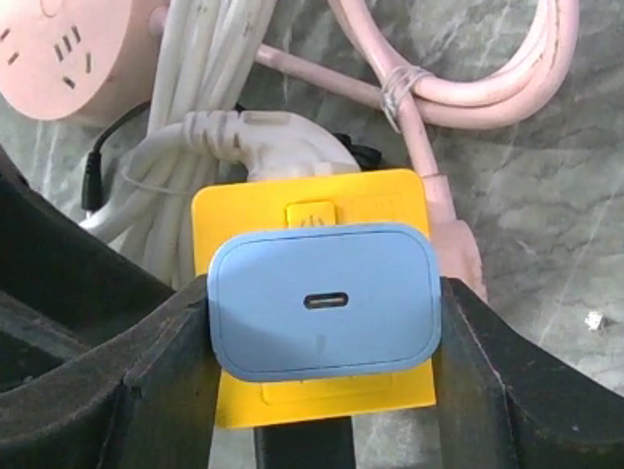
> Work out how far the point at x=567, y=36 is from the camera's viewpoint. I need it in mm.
165 mm.
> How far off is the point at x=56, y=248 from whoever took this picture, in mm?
229 mm.
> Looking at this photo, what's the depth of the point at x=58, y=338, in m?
0.152 m.
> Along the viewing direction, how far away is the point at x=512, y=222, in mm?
211 mm.
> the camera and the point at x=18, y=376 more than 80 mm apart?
Yes.
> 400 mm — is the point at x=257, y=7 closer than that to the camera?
Yes.
